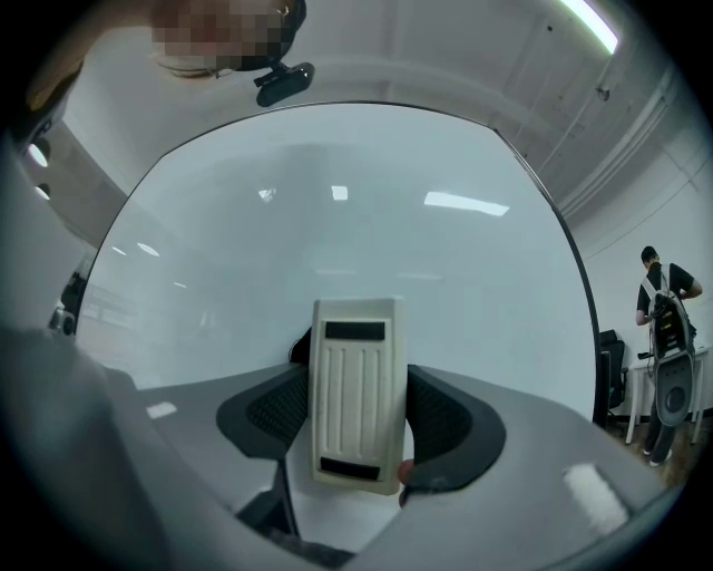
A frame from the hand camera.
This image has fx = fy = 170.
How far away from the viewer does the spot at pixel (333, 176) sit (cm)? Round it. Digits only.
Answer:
20
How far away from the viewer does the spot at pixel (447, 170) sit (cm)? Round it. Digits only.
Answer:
21
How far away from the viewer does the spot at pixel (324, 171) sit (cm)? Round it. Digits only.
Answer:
21
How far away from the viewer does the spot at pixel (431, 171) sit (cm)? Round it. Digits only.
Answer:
21
